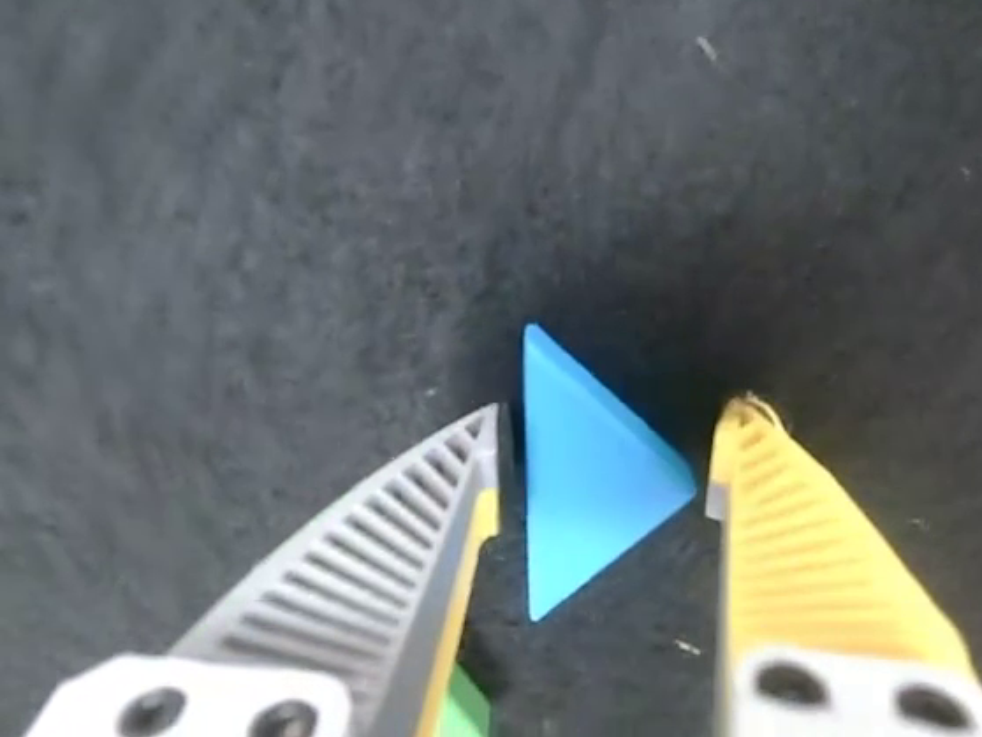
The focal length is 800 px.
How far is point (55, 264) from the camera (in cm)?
10.1
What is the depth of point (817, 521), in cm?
9.4
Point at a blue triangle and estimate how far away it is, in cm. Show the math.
Location: (608, 481)
Edges: (527, 473), (689, 469)
Span in pixels = √((689 − 527)² + (473 − 469)²) = 162 px
Physical span ≈ 2.2 cm
Distance from the camera = focal length × physical span / span in pixels = 800 × 2.2 / 162 = 10.9 cm
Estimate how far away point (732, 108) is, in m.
0.095
